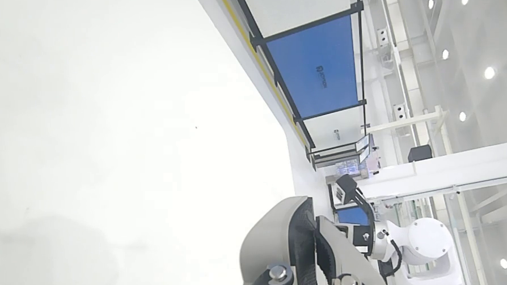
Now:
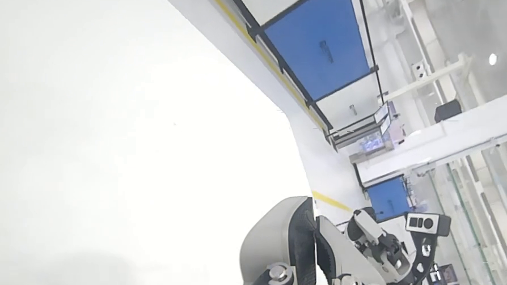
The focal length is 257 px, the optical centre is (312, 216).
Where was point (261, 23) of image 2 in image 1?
[264, 36]
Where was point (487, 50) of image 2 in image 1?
[459, 107]
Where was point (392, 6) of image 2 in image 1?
[384, 50]
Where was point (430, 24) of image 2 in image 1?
[415, 73]
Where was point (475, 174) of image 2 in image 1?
[435, 214]
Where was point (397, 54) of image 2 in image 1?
[382, 92]
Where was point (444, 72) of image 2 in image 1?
[421, 118]
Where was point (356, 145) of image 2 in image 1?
[334, 168]
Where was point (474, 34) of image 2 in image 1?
[451, 92]
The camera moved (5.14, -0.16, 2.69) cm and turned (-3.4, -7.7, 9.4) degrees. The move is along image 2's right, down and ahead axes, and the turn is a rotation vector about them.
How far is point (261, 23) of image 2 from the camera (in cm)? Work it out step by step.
Match in image 1: (264, 36)
Lens distortion: small
With the camera's turn undone = (264, 36) rotated by (3.4, 7.7, -9.4) degrees = (267, 25)
Disparity in x = 267 − 261 = 6 px, too small to triangulate
Estimated depth ≈ 213.8 cm
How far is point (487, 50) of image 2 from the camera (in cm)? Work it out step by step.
Match in image 1: (459, 107)
Lens distortion: small
With the camera's turn undone = (459, 107) rotated by (3.4, 7.7, -9.4) degrees = (490, 49)
Disparity in x = 490 − 487 = 3 px, too small to triangulate
Estimated depth ≈ 406.8 cm
